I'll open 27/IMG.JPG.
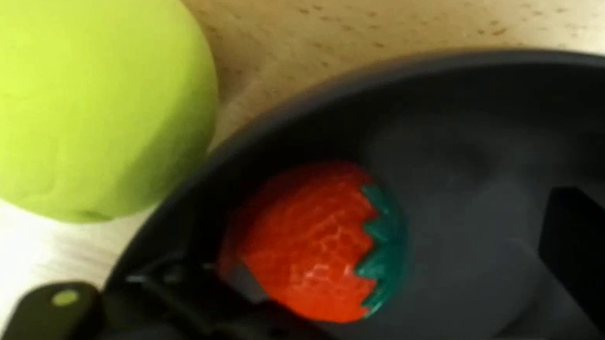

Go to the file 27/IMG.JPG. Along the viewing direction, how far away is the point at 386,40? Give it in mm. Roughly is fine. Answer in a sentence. The point at 386,40 sits 155 millimeters from the camera.
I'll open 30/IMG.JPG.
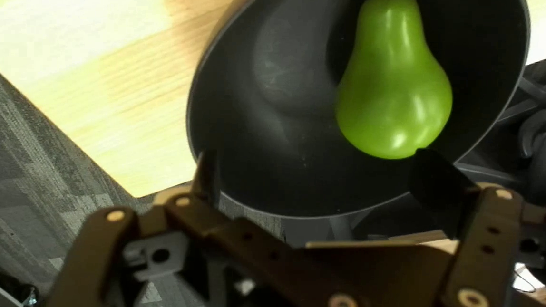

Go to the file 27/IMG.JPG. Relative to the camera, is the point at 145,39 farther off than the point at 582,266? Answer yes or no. No
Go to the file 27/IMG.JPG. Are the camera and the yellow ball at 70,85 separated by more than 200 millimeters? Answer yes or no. No
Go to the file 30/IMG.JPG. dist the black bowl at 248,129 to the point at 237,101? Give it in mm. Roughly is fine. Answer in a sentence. Taking depth into account, the black bowl at 248,129 and the point at 237,101 are 20 millimeters apart.
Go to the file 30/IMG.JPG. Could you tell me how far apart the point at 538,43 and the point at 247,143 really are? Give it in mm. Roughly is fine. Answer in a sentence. From the point at 538,43 to the point at 247,143 it is 203 millimeters.
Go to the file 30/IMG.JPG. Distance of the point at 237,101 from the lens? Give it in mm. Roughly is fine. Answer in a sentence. The image puts the point at 237,101 at a depth of 214 millimeters.
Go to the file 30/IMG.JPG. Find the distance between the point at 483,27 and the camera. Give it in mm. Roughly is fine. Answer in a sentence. The distance from the camera to the point at 483,27 is 181 millimeters.
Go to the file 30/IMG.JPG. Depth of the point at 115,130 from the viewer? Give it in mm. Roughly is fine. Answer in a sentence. The depth of the point at 115,130 is 240 millimeters.
